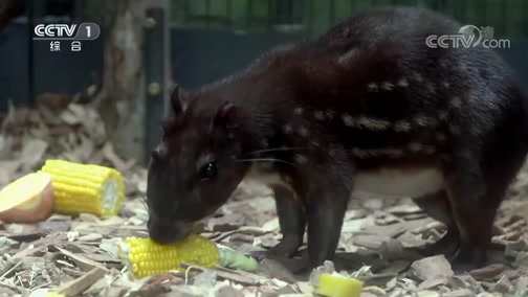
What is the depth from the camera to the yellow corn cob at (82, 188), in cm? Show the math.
Opposite edges: (40, 171), (124, 183)
Physical size parallel to the image plane ≈ 37.9 cm
Size in the image = √((124 - 40)² + (183 - 171)²) = 85 px
Focal length ≈ 990 px
Distance from the camera = focal length · physical size / size in the image = 990 · 37.9 / 85 = 441.4 cm
